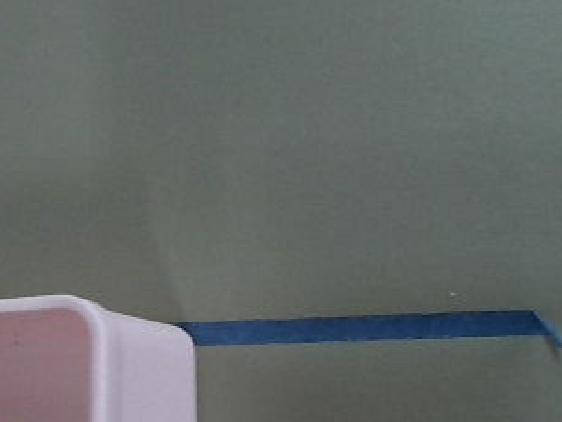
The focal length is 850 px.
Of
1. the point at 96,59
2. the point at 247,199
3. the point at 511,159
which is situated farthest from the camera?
the point at 96,59

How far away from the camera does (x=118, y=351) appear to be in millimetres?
285

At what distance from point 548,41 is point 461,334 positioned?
0.405ft

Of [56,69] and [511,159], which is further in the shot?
[56,69]

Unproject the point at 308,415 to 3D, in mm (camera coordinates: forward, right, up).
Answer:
(341, 11, -81)

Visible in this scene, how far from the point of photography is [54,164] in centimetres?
38.0

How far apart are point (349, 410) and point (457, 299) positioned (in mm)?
61

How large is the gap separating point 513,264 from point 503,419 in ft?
0.20

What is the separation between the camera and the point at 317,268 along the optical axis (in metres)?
0.35

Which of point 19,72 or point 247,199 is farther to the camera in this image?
point 19,72

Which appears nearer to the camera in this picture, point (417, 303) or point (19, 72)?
point (417, 303)

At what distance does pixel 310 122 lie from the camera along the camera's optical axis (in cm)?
35.5

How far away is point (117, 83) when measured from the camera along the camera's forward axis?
0.38 meters

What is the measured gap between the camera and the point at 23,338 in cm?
36.5

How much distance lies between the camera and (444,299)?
0.33m

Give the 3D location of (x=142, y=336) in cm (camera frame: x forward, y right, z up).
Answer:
(30.3, -4.8, -4.3)

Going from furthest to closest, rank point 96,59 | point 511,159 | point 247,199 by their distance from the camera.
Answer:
point 96,59 > point 247,199 > point 511,159

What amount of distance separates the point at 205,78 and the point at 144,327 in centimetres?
11.6

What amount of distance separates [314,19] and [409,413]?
0.17m

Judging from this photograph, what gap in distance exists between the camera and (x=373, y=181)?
0.35m

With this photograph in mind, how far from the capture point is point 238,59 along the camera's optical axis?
366 mm

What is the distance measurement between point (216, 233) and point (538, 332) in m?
0.14

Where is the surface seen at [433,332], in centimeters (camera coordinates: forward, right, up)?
(33.3, 6.0, -4.8)
